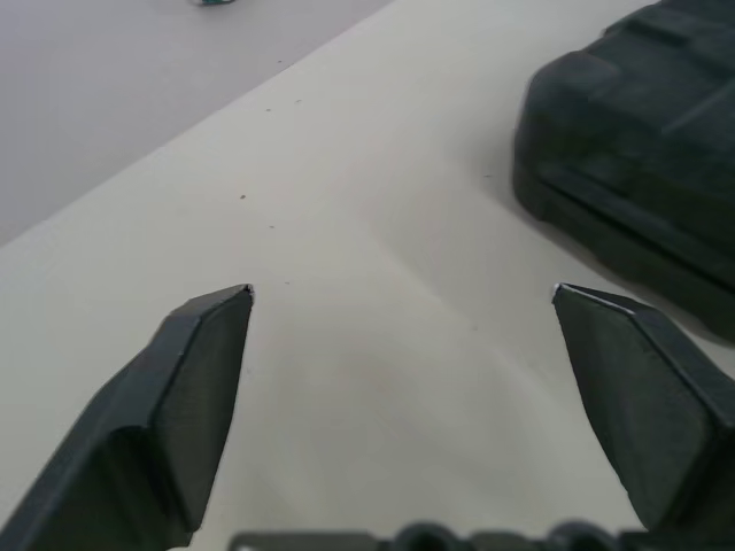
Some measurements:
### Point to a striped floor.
no striped floor in view

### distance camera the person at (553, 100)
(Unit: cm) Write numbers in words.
not in this picture

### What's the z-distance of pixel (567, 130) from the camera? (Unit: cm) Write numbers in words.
eighteen centimetres

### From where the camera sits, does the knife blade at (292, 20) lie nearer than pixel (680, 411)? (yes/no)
not in frame

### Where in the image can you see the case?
(643, 172)

